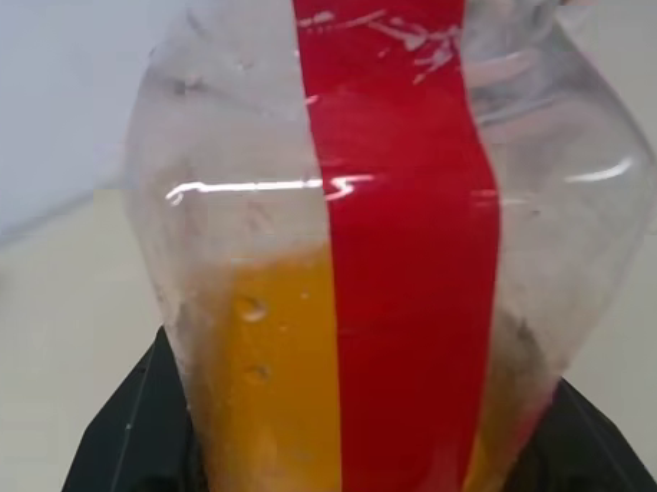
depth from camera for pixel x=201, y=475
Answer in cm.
6.3
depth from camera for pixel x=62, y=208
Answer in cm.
47.4
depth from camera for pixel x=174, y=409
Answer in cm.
6.4
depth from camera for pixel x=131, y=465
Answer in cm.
5.7
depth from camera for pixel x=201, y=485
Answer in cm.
6.3
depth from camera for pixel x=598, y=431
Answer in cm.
7.2
